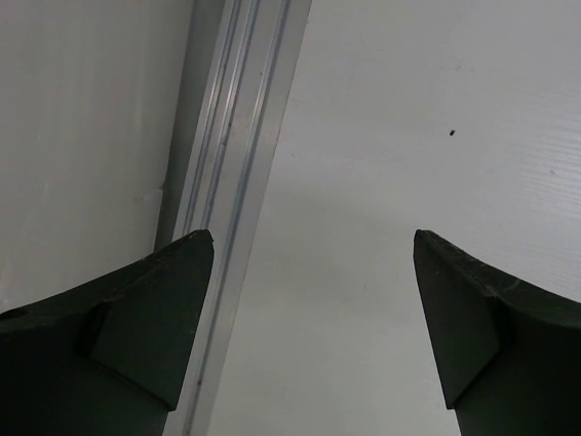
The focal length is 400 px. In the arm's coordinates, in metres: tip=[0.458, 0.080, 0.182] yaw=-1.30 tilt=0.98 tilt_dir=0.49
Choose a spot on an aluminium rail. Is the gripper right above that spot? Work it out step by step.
Aluminium rail: pixel (235, 148)
Spot straight below the gripper: (384, 226)
Offset right in the picture ≈ -0.136 m
Offset up in the picture ≈ 0.070 m
Picture right, in the arm's axes = (cos(yaw), sin(yaw)) = (cos(-1.30), sin(-1.30)) = (0.267, -0.964)
Picture up, in the arm's axes = (-sin(yaw), cos(yaw)) = (0.964, 0.267)
Move = offset right × picture right + offset up × picture up = -0.136 × (0.267, -0.964) + 0.070 × (0.964, 0.267) = (0.031, 0.150) m
Goal = tip + move = (0.458, 0.080) + (0.031, 0.150) = (0.489, 0.230) m
Distance to move = √(0.031² + 0.150²) = 0.153 m
Lined up (within 0.02 m)? 0.153 ≥ 0.02, so no
